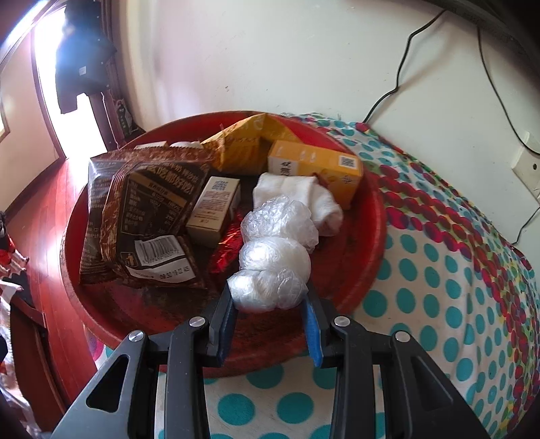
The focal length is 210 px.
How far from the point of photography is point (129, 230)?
0.10 m

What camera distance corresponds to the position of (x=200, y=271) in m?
0.15

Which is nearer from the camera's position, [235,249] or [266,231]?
[266,231]

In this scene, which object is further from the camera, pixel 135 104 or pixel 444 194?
pixel 135 104

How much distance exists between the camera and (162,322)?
0.422ft

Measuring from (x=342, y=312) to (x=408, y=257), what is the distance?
12.3cm

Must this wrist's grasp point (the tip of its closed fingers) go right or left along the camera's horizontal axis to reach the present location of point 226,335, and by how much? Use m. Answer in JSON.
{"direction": "left", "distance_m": 0.019}

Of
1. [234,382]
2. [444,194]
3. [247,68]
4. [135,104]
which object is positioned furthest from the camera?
[135,104]

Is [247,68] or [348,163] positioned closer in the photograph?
[348,163]

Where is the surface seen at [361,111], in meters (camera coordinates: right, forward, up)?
(0.180, 0.330, 0.230)

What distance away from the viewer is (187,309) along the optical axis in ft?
0.45

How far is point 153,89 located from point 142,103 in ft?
1.27

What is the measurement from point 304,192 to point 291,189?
12 mm

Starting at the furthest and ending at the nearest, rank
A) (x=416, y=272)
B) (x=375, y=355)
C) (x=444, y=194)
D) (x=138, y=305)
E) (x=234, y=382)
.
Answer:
(x=444, y=194)
(x=416, y=272)
(x=138, y=305)
(x=234, y=382)
(x=375, y=355)

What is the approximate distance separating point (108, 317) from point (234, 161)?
0.17 meters

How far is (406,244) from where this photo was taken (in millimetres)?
185

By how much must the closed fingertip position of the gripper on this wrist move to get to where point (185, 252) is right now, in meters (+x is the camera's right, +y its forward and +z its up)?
(-0.060, 0.008, 0.020)

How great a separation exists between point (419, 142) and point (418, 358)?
37.8cm

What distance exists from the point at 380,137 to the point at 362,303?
1.052 ft

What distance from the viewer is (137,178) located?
110 millimetres

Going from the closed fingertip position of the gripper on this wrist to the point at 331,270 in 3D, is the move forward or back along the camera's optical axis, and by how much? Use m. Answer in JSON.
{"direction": "forward", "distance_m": 0.034}

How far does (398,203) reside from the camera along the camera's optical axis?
22.5 cm

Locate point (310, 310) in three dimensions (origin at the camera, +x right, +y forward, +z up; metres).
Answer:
(0.019, 0.088, -0.037)

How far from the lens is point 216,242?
0.16 m

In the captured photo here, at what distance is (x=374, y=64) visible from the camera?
247mm

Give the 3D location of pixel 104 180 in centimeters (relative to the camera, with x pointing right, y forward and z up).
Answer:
(-10.8, 10.2, 3.2)

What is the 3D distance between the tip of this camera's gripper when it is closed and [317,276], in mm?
49
